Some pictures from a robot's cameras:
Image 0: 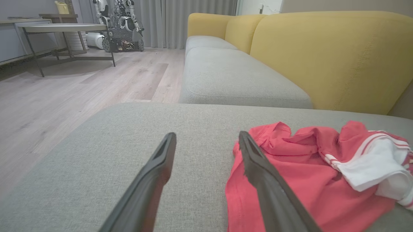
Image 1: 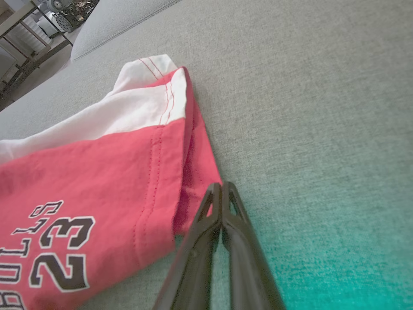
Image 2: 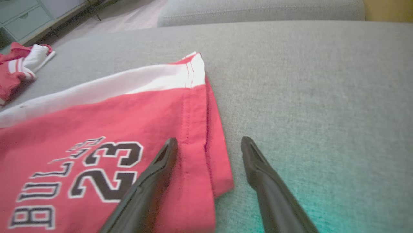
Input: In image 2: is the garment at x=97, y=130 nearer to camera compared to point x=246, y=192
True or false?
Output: False
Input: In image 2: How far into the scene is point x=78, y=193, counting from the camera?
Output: Around 0.08 metres
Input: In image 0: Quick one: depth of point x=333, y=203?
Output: Around 0.19 metres
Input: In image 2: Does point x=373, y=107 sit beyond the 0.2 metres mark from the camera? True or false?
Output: False
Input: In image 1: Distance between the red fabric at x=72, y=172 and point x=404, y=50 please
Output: Around 0.21 metres
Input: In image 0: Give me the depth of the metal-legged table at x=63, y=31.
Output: Around 1.48 metres
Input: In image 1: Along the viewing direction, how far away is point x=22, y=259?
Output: Around 0.11 metres
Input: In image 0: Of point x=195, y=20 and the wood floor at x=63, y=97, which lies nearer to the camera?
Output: The wood floor at x=63, y=97
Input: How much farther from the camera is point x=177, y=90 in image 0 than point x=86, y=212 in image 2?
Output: 1.43 metres
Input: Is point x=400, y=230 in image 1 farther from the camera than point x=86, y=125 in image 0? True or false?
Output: False
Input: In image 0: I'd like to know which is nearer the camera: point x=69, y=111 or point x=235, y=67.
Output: Point x=235, y=67
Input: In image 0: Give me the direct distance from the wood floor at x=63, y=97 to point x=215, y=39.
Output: Around 1.91 metres
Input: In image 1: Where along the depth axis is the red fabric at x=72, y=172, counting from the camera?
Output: Around 0.14 metres
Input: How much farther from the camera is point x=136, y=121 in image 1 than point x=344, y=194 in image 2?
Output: 0.06 metres
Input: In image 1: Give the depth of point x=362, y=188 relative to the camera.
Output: Around 0.08 metres
